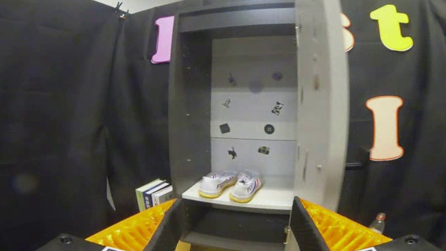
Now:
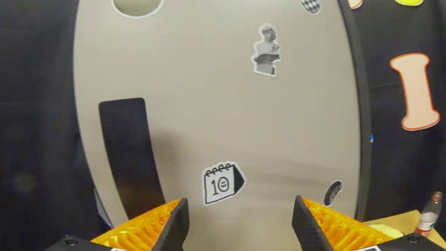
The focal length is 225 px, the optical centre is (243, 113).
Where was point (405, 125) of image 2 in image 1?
[371, 156]
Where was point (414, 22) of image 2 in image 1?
[398, 66]
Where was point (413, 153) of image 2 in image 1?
[378, 180]
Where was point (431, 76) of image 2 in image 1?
[402, 117]
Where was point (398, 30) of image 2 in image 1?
[381, 73]
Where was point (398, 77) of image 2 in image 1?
[371, 115]
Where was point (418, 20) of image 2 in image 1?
[403, 64]
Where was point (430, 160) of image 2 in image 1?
[391, 188]
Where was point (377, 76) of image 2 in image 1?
[355, 112]
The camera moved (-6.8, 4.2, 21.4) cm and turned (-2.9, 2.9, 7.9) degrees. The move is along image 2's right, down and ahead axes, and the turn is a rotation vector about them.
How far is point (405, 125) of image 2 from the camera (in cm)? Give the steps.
Same point in image 1: (371, 156)
Lens distortion: too large to triangulate
Depth ≈ 69.0 cm
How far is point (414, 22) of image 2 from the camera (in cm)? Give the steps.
Same point in image 1: (398, 66)
Lens distortion: too large to triangulate
Depth ≈ 63.4 cm
